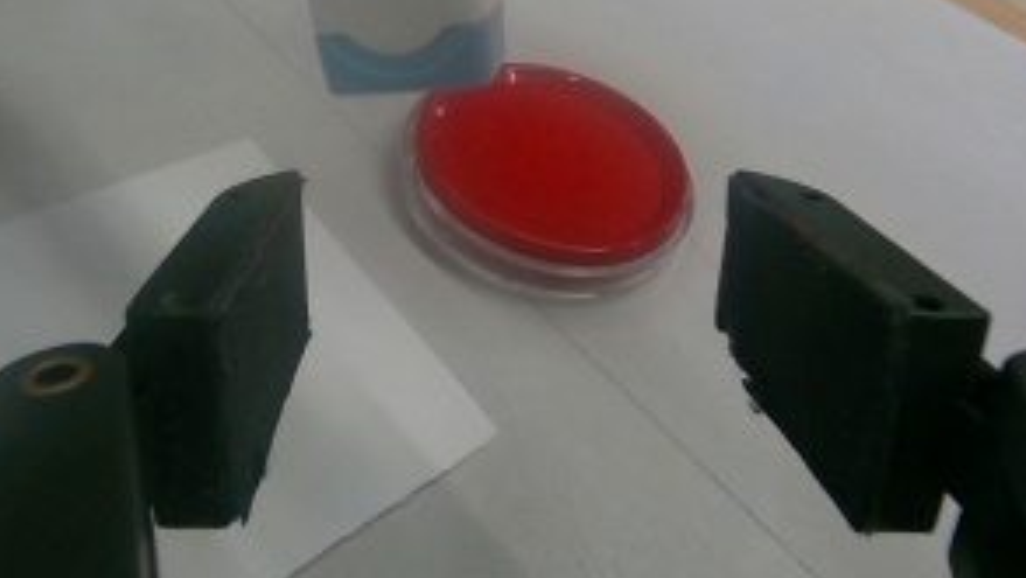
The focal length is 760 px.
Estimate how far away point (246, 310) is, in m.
0.07
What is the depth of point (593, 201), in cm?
19.6
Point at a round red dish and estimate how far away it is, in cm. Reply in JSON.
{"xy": [555, 176], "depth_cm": 20.0}
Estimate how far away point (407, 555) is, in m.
0.14
